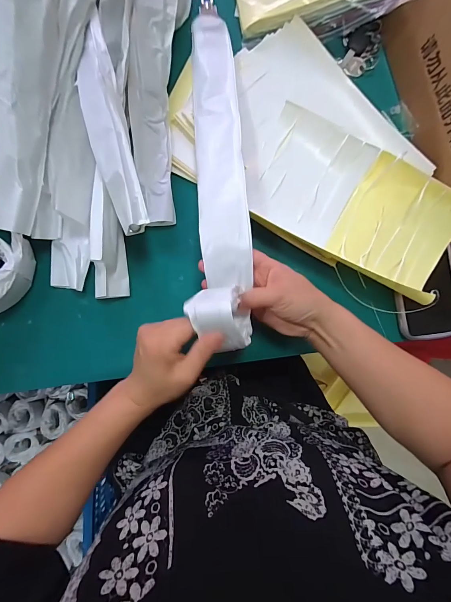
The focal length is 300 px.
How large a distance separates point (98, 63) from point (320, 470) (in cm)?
44.9

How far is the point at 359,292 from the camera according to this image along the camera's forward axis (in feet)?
1.379

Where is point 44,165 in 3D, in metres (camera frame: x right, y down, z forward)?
(-0.203, -0.149, 0.346)

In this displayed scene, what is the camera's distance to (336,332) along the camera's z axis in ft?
1.068

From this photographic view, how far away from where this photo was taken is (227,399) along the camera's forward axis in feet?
1.446

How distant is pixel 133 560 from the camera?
0.624ft

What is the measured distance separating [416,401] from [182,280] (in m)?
0.289

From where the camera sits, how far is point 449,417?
289 millimetres

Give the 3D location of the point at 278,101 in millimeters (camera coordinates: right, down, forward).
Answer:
(69, -264, 436)

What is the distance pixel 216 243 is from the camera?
342 mm

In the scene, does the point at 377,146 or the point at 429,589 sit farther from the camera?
the point at 377,146

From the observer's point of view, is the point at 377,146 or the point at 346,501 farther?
the point at 377,146

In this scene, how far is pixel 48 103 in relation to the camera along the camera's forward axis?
33.8cm

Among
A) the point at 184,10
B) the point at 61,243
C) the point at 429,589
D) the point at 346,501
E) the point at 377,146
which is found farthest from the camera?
the point at 184,10

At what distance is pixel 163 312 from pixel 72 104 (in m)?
0.250

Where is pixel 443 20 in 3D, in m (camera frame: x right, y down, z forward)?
(0.262, -0.335, 0.411)

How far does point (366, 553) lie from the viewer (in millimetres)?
174

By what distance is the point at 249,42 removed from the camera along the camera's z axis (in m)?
0.462

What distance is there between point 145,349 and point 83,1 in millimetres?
378

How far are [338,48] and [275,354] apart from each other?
44.4 centimetres

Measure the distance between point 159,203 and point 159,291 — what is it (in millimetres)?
111

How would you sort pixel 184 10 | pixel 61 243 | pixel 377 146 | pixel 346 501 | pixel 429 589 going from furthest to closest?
1. pixel 184 10
2. pixel 377 146
3. pixel 61 243
4. pixel 346 501
5. pixel 429 589

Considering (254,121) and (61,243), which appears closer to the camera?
(61,243)
